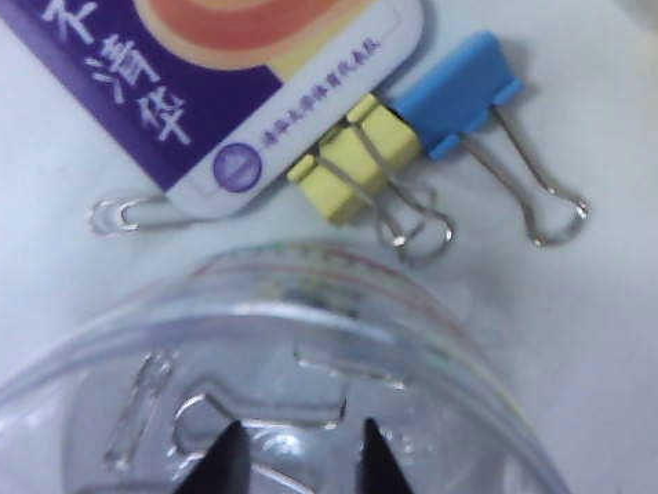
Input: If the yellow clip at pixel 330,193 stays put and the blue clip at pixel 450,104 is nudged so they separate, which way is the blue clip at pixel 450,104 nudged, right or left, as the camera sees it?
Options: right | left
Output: right
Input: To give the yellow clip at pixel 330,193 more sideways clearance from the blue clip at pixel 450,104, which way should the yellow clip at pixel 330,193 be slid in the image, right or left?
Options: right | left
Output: left
